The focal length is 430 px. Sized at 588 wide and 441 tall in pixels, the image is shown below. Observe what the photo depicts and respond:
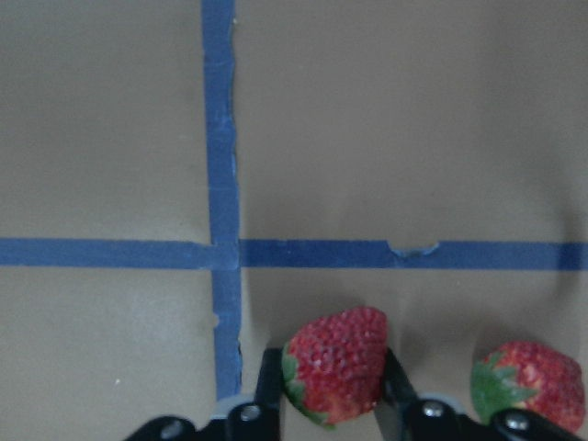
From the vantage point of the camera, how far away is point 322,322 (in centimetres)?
14.0

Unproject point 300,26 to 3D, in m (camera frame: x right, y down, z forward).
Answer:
(0.002, -0.058, 0.126)

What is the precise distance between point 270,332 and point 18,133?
105 mm

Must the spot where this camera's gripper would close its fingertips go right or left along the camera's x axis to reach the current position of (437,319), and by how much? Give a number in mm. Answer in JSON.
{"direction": "right", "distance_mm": 37}

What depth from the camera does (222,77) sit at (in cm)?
13.0

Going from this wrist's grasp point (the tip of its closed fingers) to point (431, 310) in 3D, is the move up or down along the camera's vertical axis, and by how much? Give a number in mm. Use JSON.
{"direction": "up", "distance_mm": 27}

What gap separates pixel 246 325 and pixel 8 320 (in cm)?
8.5

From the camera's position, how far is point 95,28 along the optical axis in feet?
0.419

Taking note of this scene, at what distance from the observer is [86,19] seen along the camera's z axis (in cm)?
12.7

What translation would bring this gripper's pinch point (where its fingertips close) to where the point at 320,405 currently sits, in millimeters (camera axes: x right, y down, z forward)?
(-5, -3, -33)

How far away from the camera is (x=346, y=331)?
13.4cm

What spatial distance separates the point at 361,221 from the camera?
14.0cm

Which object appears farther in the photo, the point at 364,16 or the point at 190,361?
the point at 190,361

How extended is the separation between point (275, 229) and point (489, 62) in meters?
0.083

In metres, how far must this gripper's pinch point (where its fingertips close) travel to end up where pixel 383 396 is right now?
0.029

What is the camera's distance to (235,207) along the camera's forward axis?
13.9cm

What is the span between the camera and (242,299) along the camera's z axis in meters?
0.147

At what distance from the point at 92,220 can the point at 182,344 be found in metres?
0.053

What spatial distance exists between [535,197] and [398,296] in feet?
0.178

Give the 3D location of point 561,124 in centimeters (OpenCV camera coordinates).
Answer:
(8.2, -3.0, 13.1)

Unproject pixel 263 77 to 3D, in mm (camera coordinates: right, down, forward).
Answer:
(-10, -44, 130)

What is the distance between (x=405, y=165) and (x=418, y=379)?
0.251 ft

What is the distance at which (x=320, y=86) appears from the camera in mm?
130

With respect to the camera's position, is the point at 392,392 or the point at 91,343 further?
the point at 91,343
